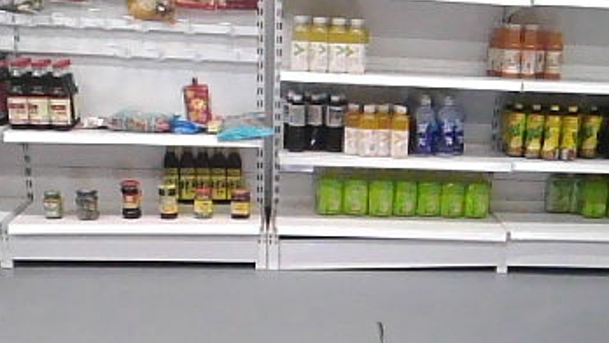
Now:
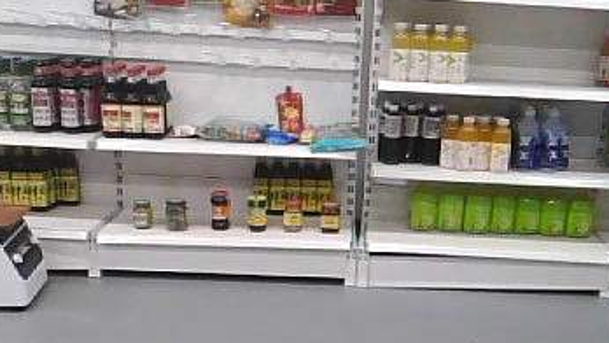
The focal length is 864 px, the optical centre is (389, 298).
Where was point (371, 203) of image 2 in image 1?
[280, 190]
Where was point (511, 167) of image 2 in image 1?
[411, 152]
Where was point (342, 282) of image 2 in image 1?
[253, 266]
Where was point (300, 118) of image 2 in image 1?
[206, 108]
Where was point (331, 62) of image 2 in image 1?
[235, 54]
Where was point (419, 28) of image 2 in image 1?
[317, 22]
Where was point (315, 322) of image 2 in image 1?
[228, 303]
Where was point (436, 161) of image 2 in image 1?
[340, 148]
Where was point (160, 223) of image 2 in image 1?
[70, 213]
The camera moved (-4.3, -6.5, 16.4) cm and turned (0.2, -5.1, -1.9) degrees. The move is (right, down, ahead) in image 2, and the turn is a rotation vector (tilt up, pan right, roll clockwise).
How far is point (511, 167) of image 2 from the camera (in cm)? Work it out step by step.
In image 1: (411, 152)
Lens distortion: small
Without the rotation = (411, 152) rotated by (-0.2, 5.1, 1.9) degrees = (493, 156)
Parallax in x = 493 - 511 = -18 px
Pixels from centre = 493 - 389 = 104 px
Depth = (focal length * move right - pixels from centre * move ahead) / parallax = (864 * (-4.3) - 104 * 16.4) / (-18) = (-3715.2 - 1705.6) / (-18) = -5420.8 / (-18) = 301.2 cm
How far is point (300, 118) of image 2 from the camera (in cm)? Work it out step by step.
In image 1: (206, 108)
Lens distortion: small
Without the rotation = (206, 108) rotated by (-0.2, 5.1, 1.9) degrees = (291, 109)
Parallax in x = 291 - 300 = -9 px, too small to triangulate
Depth by eye ~ 320.6 cm
